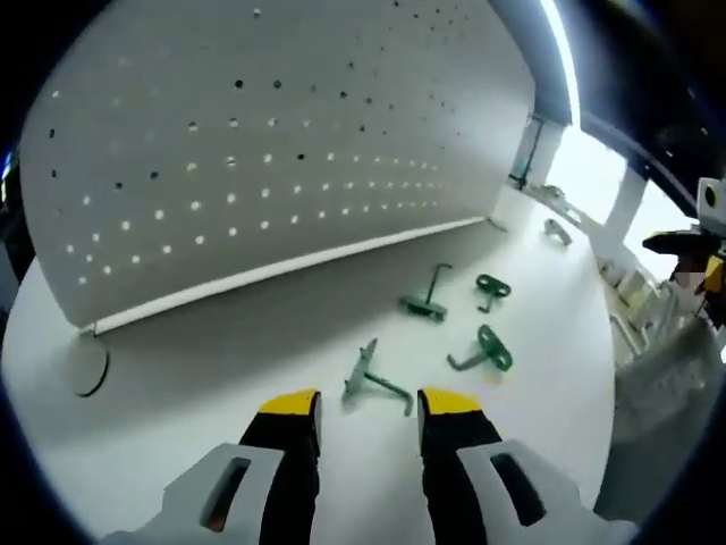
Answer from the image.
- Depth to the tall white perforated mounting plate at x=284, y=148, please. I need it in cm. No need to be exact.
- Around 14cm.
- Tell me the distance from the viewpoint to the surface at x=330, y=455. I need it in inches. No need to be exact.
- The depth is 4in.
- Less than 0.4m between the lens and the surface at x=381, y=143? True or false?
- True
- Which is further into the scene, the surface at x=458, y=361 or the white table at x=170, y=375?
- The surface at x=458, y=361 is the farther one.
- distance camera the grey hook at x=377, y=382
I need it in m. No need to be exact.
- Roughly 0.14m from the viewpoint.
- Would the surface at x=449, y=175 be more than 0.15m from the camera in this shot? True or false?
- True
